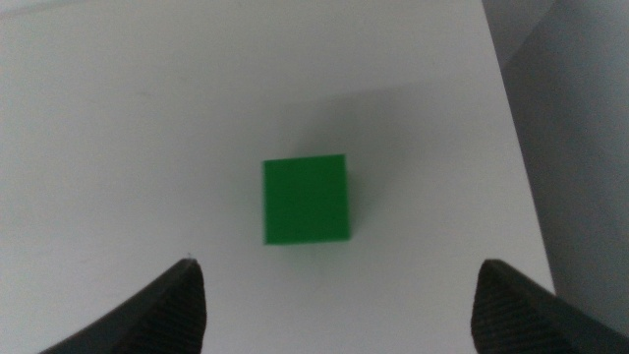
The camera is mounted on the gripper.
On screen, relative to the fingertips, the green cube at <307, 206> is higher.
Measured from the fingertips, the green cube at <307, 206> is 14 centimetres away.
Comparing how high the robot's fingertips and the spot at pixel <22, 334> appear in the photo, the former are higher.
